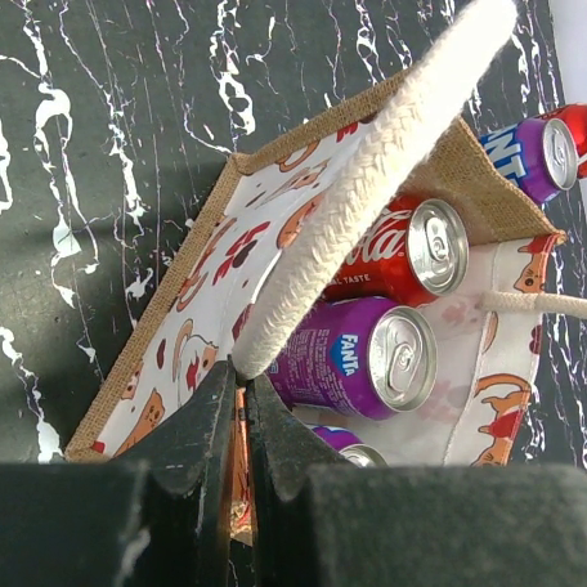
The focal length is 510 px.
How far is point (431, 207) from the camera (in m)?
0.271
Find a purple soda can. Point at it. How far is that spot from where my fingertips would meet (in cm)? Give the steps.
Where the fingertips would meet: pixel (239, 376), depth: about 14.9 cm
Purple soda can: pixel (533, 153), depth: about 36.3 cm
Forward = object depth - fingertip depth = 36.3 - 14.9 = 21.4 cm
Right of the fingertips: about 21.1 cm
Down from the fingertips: about -13.4 cm
Total distance = sqrt(forward^2 + right^2 + down^2) = sqrt(21.4^2 + 21.1^2 + (-13.4)^2) = 32.9 cm
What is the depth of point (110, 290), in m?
0.287
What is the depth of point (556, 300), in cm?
25.4
